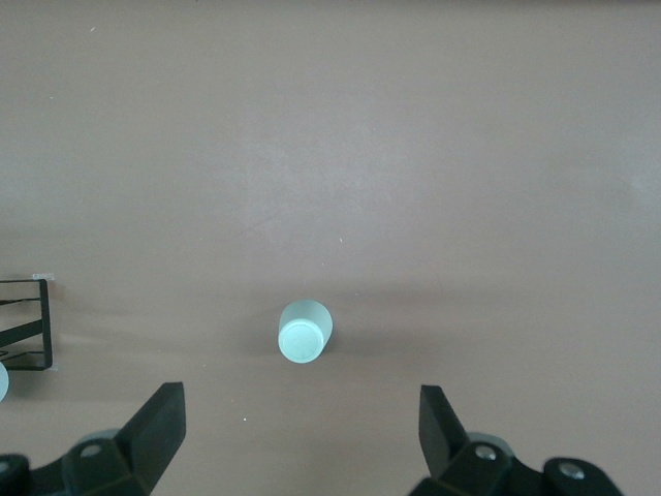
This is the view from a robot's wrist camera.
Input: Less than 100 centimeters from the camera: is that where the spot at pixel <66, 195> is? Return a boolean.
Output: true
